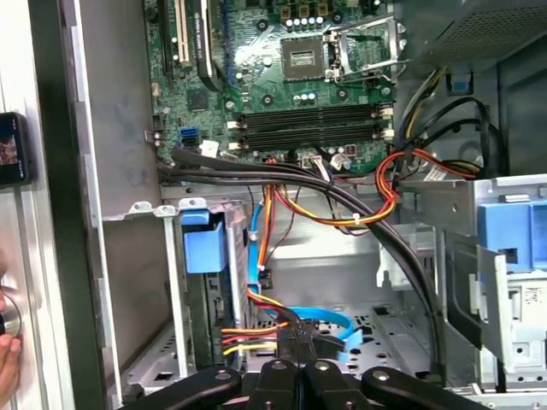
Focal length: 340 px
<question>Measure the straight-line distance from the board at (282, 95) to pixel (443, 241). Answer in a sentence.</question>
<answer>The distance separating the board at (282, 95) and pixel (443, 241) is roughly 204 millimeters.</answer>
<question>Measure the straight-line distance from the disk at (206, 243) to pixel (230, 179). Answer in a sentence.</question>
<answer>The distance separating the disk at (206, 243) and pixel (230, 179) is roughly 81 millimeters.</answer>
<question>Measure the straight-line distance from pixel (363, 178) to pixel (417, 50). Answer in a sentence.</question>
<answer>The distance separating pixel (363, 178) and pixel (417, 50) is roughly 122 millimeters.</answer>
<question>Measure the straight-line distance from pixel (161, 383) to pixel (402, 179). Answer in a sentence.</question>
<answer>The distance separating pixel (161, 383) and pixel (402, 179) is roughly 269 millimeters.</answer>
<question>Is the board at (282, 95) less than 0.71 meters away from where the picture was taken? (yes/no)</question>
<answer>Yes.</answer>
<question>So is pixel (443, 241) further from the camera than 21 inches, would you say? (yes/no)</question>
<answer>No.</answer>
